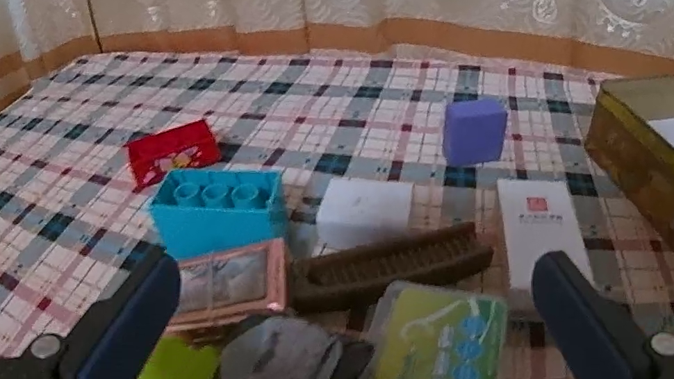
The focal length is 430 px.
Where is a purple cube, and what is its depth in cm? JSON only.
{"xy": [475, 132], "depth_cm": 26.7}
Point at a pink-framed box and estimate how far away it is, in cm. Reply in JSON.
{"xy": [235, 284], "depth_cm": 16.6}
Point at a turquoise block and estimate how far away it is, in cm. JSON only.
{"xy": [222, 212], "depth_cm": 18.8}
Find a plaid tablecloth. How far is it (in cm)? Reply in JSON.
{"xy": [20, 215], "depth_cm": 23.6}
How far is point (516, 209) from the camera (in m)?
0.214
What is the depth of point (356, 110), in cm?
34.4
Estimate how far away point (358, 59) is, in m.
0.422
